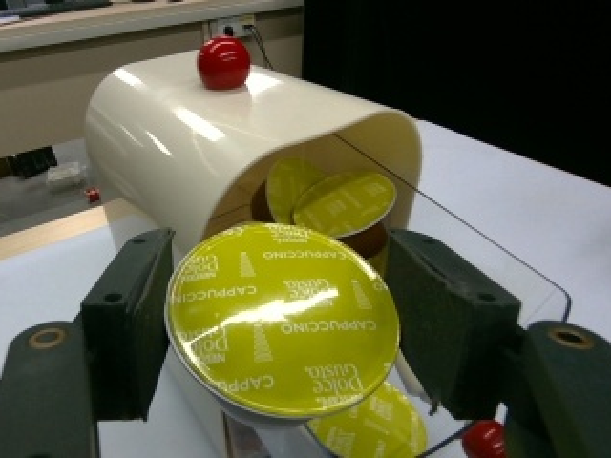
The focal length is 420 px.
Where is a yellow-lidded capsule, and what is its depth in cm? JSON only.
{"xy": [281, 319], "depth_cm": 8.7}
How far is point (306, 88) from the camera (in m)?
0.193
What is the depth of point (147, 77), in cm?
22.4
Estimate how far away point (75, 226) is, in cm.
51.3
